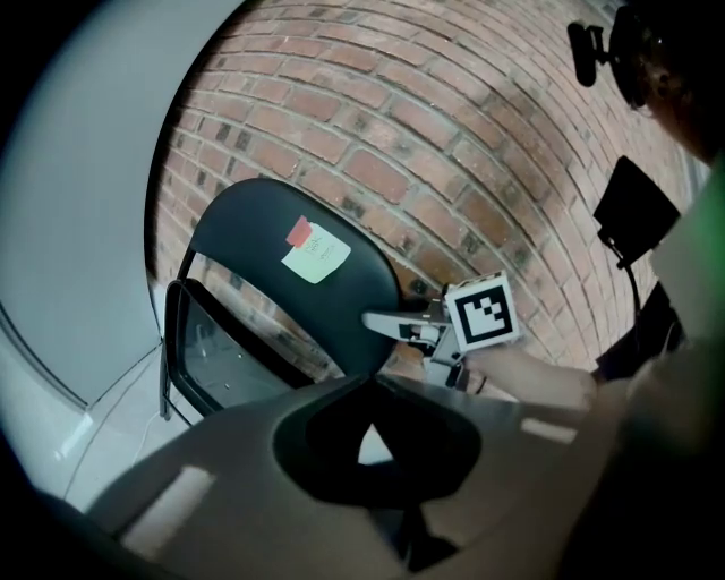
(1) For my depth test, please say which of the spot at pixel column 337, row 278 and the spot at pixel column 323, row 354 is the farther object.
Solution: The spot at pixel column 323, row 354
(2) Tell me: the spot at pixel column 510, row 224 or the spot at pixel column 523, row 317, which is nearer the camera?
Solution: The spot at pixel column 510, row 224
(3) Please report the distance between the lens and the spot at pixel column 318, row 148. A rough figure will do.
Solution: 23 centimetres
